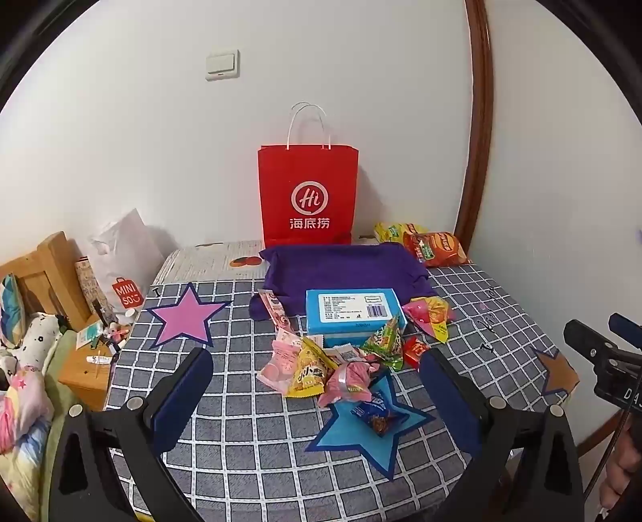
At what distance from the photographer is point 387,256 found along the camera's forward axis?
620mm

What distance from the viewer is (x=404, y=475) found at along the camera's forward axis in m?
0.199

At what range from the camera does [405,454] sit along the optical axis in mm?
224

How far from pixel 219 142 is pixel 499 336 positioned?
0.801 meters

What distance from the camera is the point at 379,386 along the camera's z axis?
0.323 metres

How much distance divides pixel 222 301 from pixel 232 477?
0.340 metres

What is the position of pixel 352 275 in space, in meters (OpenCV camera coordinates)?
(0.072, 0.032, 0.568)

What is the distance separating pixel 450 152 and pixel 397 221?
1.025ft

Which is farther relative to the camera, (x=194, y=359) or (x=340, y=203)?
(x=340, y=203)

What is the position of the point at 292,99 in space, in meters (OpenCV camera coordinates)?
(-0.071, -0.423, 0.542)

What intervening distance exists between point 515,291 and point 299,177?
28.58 inches

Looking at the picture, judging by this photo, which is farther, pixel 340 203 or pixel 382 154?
pixel 382 154

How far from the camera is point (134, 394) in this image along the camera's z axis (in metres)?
0.257

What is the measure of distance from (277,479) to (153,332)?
0.346m

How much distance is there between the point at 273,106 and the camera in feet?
1.780

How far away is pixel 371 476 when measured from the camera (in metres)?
0.202

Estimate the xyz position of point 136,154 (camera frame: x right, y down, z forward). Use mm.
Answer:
(-513, -312, 505)

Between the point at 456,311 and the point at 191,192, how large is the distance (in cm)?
73.0

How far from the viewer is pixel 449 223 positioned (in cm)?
83.3

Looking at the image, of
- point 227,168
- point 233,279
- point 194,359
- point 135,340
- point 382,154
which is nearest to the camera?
point 194,359

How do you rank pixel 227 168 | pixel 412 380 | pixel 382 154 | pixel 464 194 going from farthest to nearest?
pixel 464 194 → pixel 382 154 → pixel 227 168 → pixel 412 380

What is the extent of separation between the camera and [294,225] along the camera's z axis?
59.7 cm

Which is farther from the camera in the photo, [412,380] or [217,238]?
[217,238]
